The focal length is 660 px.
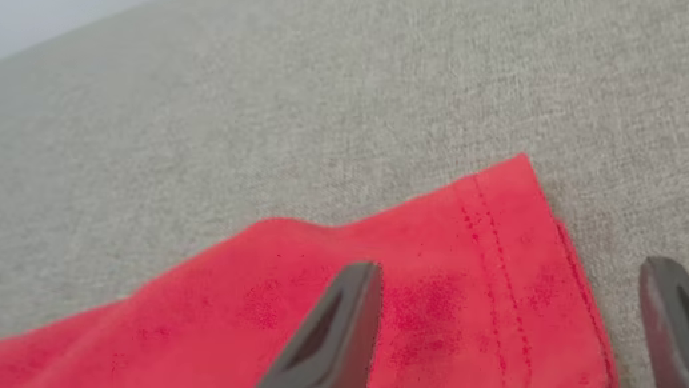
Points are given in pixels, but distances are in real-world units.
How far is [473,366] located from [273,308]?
50 millimetres

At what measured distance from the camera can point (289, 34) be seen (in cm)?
26.5

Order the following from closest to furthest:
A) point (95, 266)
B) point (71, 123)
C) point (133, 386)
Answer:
point (133, 386), point (95, 266), point (71, 123)

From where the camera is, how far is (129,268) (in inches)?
8.15

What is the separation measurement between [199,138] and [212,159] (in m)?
0.02

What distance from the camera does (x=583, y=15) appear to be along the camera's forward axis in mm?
188

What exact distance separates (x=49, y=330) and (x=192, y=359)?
0.06m

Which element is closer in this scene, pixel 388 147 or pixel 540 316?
pixel 540 316

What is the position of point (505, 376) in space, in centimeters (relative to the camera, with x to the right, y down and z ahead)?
(2.9, 3.4, 11.5)

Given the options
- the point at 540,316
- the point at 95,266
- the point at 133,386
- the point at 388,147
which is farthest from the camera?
the point at 95,266

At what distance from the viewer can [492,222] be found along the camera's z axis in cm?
13.9

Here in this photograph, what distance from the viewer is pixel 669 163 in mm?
138

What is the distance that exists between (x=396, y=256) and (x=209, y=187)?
0.09 m

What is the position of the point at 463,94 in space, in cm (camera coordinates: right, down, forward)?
(3.4, -2.9, 18.9)

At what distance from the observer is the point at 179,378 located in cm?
15.1

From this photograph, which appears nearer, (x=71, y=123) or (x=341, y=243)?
(x=341, y=243)

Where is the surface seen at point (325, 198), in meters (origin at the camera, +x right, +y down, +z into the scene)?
(-0.004, 0.001, 0.187)

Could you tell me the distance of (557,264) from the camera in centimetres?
12.5

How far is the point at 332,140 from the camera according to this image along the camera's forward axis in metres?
0.20

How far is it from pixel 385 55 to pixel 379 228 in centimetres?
8.4

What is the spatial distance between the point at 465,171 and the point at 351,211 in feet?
0.11

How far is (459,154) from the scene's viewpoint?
0.17m
